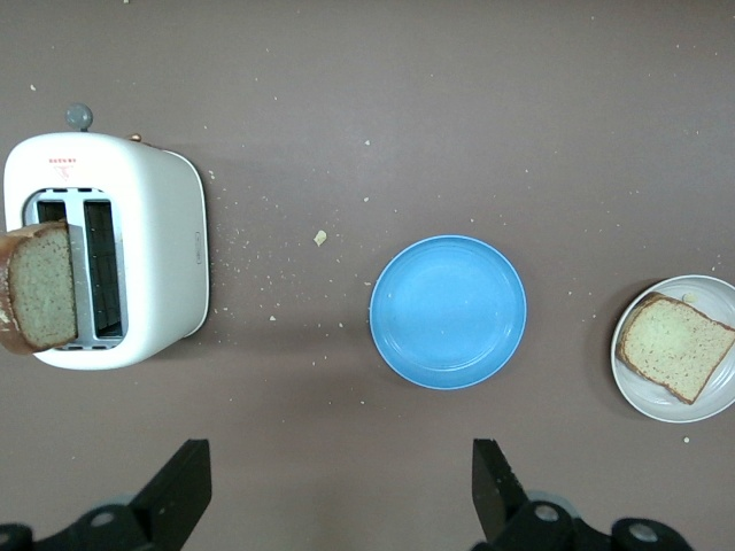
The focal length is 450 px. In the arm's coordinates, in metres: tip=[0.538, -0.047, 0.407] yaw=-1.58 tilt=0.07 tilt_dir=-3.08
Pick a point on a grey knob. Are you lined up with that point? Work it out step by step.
Grey knob: pixel (80, 117)
Going straight down, the gripper lands at: (361, 278)
Offset right in the picture ≈ -0.253 m
Offset up in the picture ≈ 0.178 m
Picture right, in the arm's axes = (cos(yaw), sin(yaw)) = (cos(-1.58), sin(-1.58)) = (-0.009, -1.000)
Picture up, in the arm's axes = (-sin(yaw), cos(yaw)) = (1.000, -0.009)
Move = offset right × picture right + offset up × picture up = -0.253 × (-0.009, -1.000) + 0.178 × (1.000, -0.009) = (0.180, 0.251) m
Goal = tip + move = (0.538, -0.047) + (0.180, 0.251) = (0.718, 0.204) m
Distance to move = √(0.180² + 0.251²) = 0.309 m
Lined up (within 0.02 m)? 0.309 ≥ 0.02, so no
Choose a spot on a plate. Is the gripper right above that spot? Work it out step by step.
Plate: pixel (448, 304)
Going straight down, the gripper lands at: (361, 278)
Offset right in the picture ≈ 0.111 m
Offset up in the picture ≈ -0.037 m
Picture right, in the arm's axes = (cos(yaw), sin(yaw)) = (cos(-1.58), sin(-1.58)) = (-0.009, -1.000)
Picture up, in the arm's axes = (-sin(yaw), cos(yaw)) = (1.000, -0.009)
Move = offset right × picture right + offset up × picture up = 0.111 × (-0.009, -1.000) + (-0.037) × (1.000, -0.009) = (-0.038, -0.111) m
Goal = tip + move = (0.538, -0.047) + (-0.038, -0.111) = (0.500, -0.158) m
Distance to move = √((-0.038)² + (-0.111)²) = 0.117 m
Lined up (within 0.02 m)? 0.117 ≥ 0.02, so no
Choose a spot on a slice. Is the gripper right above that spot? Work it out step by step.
Slice: pixel (37, 281)
Going straight down, the gripper lands at: (361, 278)
Offset right in the picture ≈ -0.264 m
Offset up in the picture ≈ 0.035 m
Picture right, in the arm's axes = (cos(yaw), sin(yaw)) = (cos(-1.58), sin(-1.58)) = (-0.009, -1.000)
Picture up, in the arm's axes = (-sin(yaw), cos(yaw)) = (1.000, -0.009)
Move = offset right × picture right + offset up × picture up = -0.264 × (-0.009, -1.000) + 0.035 × (1.000, -0.009) = (0.037, 0.264) m
Goal = tip + move = (0.538, -0.047) + (0.037, 0.264) = (0.575, 0.217) m
Distance to move = √(0.037² + 0.264²) = 0.267 m
Lined up (within 0.02 m)? 0.267 ≥ 0.02, so no
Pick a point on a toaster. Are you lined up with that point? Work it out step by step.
Toaster: pixel (129, 195)
Going straight down, the gripper lands at: (361, 278)
Offset right in the picture ≈ -0.205 m
Offset up in the picture ≈ 0.105 m
Picture right, in the arm's axes = (cos(yaw), sin(yaw)) = (cos(-1.58), sin(-1.58)) = (-0.009, -1.000)
Picture up, in the arm's axes = (-sin(yaw), cos(yaw)) = (1.000, -0.009)
Move = offset right × picture right + offset up × picture up = -0.205 × (-0.009, -1.000) + 0.105 × (1.000, -0.009) = (0.107, 0.204) m
Goal = tip + move = (0.538, -0.047) + (0.107, 0.204) = (0.645, 0.157) m
Distance to move = √(0.107² + 0.204²) = 0.230 m
Lined up (within 0.02 m)? 0.230 ≥ 0.02, so no
